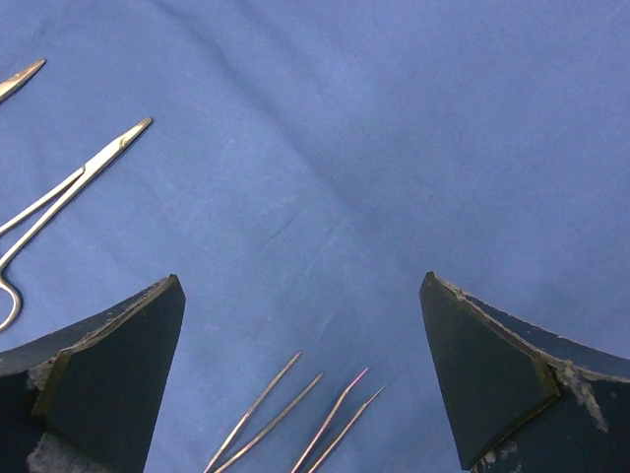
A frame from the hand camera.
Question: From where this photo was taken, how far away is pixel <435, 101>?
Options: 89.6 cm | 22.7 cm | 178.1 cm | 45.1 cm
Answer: 22.7 cm

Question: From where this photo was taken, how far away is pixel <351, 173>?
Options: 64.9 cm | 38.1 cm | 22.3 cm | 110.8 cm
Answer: 22.3 cm

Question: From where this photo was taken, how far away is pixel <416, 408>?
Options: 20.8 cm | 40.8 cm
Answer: 20.8 cm

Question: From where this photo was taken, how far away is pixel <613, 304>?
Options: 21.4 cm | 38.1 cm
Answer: 21.4 cm

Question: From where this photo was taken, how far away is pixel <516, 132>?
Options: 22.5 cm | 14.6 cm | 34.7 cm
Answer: 22.5 cm

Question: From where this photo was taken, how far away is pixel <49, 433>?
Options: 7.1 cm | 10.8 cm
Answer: 7.1 cm

